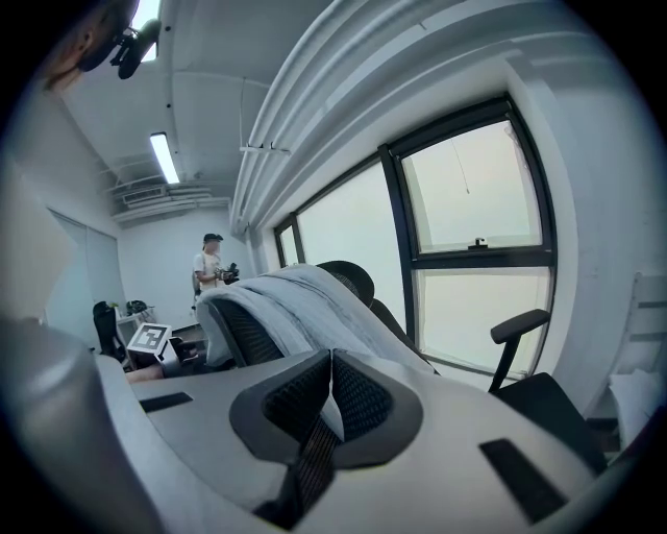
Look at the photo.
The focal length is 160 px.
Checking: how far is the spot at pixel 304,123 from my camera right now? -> Somewhere near 89.6 centimeters.
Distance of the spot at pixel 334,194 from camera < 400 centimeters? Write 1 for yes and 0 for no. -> 1
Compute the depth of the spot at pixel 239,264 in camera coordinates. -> Its depth is about 342.2 centimeters.
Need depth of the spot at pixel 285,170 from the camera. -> 152.0 centimeters from the camera.
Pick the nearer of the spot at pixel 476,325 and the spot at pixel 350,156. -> The spot at pixel 476,325 is closer to the camera.
